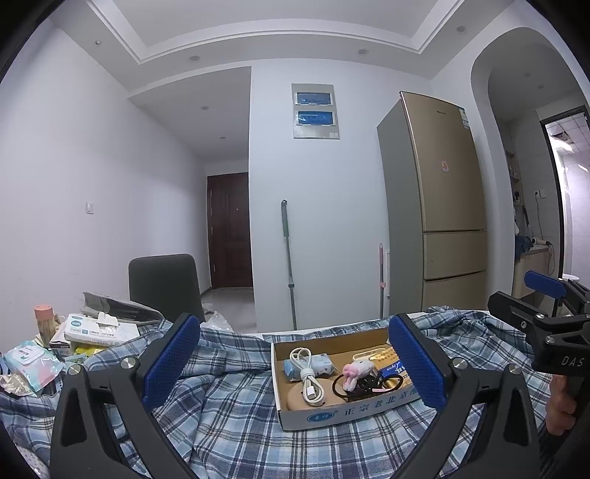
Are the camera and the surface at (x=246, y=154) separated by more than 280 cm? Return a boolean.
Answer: True
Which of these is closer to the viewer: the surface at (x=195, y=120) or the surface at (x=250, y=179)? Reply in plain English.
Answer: It looks like the surface at (x=250, y=179) is nearer.
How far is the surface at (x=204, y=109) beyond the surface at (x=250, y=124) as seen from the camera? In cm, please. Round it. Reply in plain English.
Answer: Something like 66 cm.
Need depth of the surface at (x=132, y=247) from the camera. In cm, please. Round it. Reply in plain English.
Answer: 180 cm.
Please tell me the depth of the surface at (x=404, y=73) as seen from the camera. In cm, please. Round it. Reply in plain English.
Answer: It's about 146 cm away.
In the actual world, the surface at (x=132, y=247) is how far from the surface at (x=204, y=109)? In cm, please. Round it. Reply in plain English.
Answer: Roughly 171 cm in a straight line.
